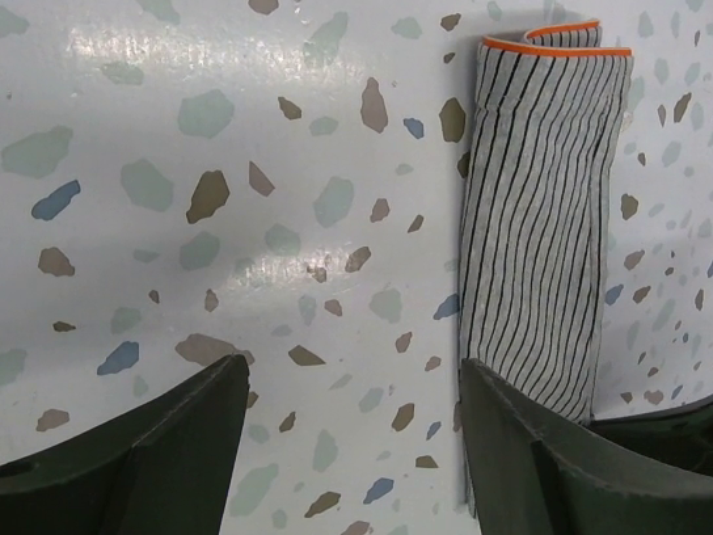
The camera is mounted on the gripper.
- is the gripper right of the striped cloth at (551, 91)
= no
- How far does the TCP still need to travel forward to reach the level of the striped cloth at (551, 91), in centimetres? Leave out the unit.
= 14.0
